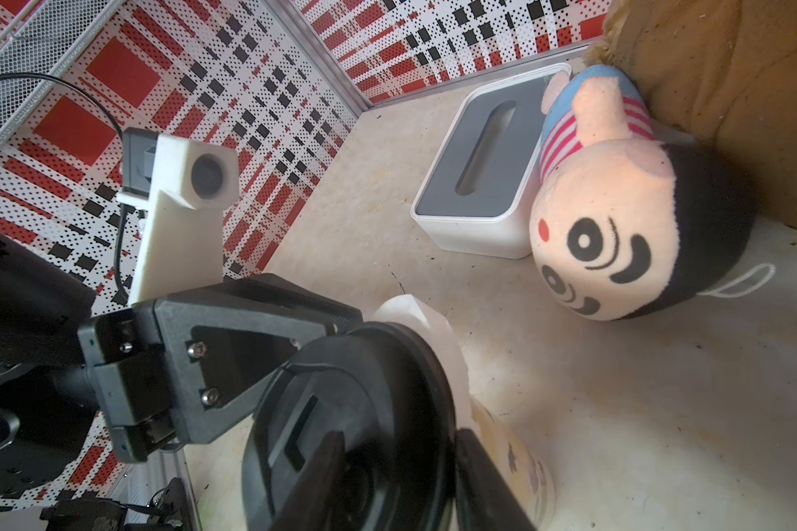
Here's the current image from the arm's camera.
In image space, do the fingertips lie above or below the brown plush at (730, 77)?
below
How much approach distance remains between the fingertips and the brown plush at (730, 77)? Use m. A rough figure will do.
0.14
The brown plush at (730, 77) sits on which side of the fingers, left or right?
right
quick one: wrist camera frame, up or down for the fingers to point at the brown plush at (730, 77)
up
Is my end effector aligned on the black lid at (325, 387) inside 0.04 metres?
yes
